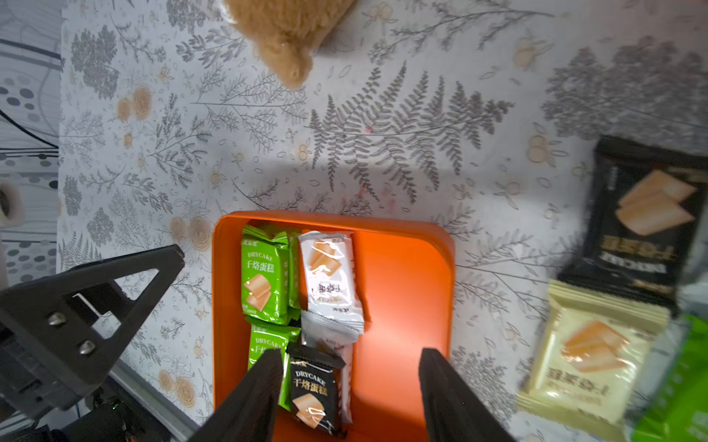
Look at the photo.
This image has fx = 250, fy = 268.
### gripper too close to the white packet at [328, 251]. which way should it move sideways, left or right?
right

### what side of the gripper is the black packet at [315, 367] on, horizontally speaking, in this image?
left

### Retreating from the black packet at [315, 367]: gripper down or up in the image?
up

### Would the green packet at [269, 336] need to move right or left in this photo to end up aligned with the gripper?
right

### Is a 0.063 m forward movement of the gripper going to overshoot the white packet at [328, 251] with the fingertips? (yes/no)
No

